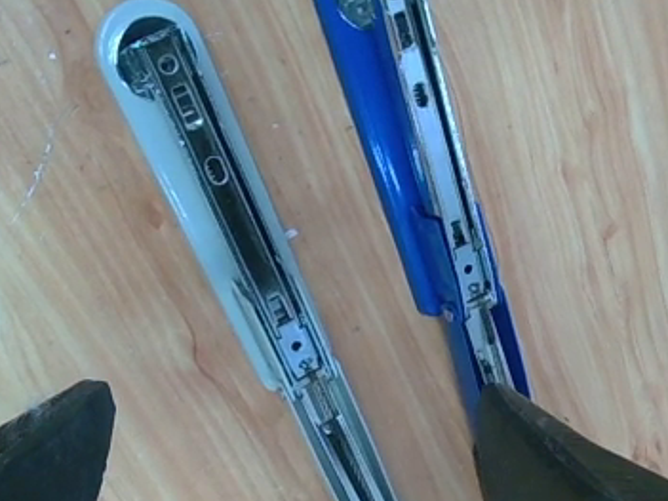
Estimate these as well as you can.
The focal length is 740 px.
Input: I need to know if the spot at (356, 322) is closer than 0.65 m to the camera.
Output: yes
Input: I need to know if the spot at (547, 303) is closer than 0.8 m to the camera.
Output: yes
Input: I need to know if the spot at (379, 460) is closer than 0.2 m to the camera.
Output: no
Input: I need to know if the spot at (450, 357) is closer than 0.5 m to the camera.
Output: yes
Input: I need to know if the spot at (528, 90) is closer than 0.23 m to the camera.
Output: no
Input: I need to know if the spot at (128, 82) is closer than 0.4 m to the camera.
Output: yes
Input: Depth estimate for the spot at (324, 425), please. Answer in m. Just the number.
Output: 0.285
